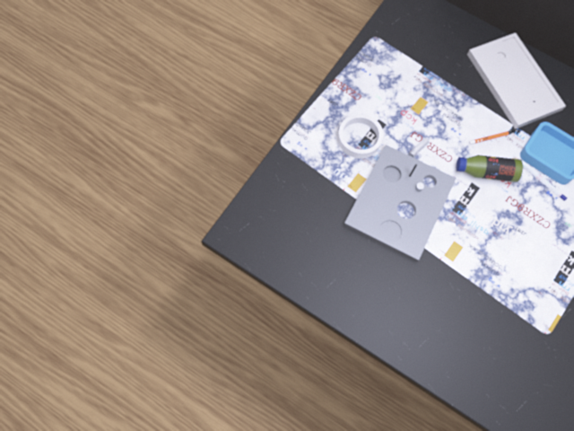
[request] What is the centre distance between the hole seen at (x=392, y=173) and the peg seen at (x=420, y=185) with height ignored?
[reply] Roughly 61 mm
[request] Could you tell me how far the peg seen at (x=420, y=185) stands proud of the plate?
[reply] Roughly 14 mm
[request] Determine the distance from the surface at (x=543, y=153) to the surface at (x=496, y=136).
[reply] Roughly 104 mm
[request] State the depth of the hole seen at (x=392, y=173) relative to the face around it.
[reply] Roughly 10 mm
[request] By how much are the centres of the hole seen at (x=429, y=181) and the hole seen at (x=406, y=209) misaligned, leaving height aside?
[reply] Roughly 82 mm
